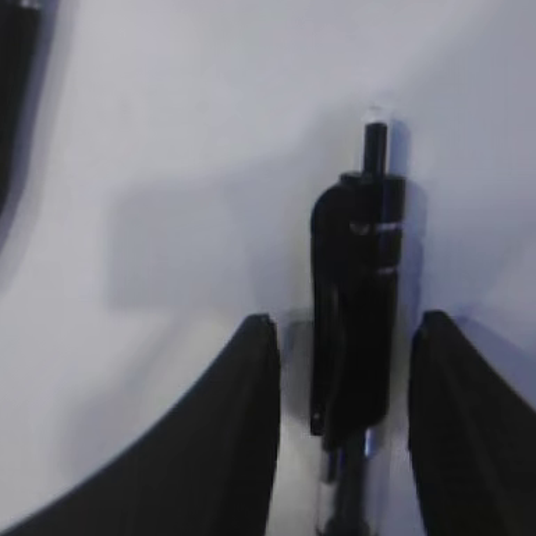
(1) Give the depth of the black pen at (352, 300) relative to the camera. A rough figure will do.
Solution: 12 cm
